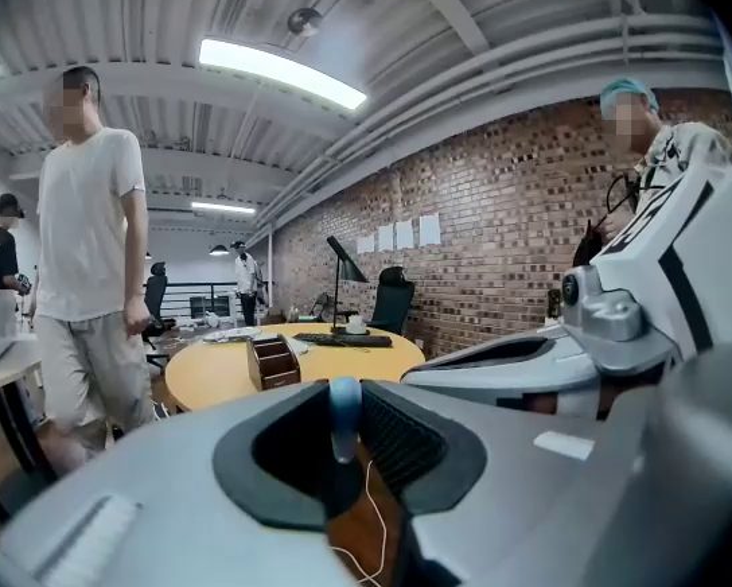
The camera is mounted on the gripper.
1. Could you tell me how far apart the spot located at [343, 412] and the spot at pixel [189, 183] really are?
4.96 meters
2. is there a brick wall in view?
Yes, there's a brick wall on the right side of the room.
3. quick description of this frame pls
A wrist or gripper camera view of an office with a round yellow table, a desk lamp, office chairs, several people standing around and part of a white robot on the right.
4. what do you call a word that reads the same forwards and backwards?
a palindrome
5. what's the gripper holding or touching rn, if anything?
a blue rounded object between its jaws
